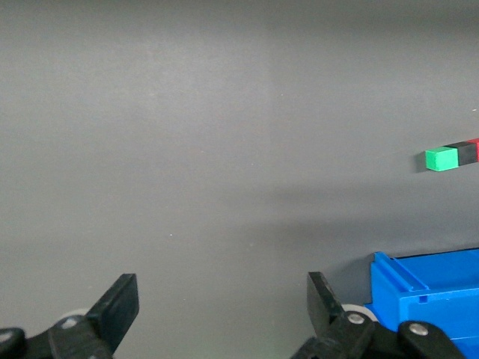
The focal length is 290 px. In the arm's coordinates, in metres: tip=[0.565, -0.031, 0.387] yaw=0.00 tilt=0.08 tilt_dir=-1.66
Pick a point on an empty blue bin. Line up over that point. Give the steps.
Empty blue bin: at (419, 284)
Spot straight below the gripper: (238, 180)
Offset right in the picture ~ 0.298 m
Offset up in the picture ~ -0.161 m
Picture right, in the arm's axes = (cos(yaw), sin(yaw)) = (cos(0.00), sin(0.00)) = (1.000, 0.000)
Picture up, in the arm's axes = (-sin(yaw), cos(yaw)) = (0.000, 1.000)
Move = offset right * picture right + offset up * picture up = 0.298 * (1.000, 0.000) + (-0.161) * (0.000, 1.000) = (0.298, -0.161) m
Target = tip + move = (0.565, -0.031) + (0.298, -0.161) = (0.863, -0.192) m
Length of the move = sqrt(0.298**2 + (-0.161)**2) = 0.339 m
Lined up to begin with (within 0.02 m)? 0.339 >= 0.02, so no
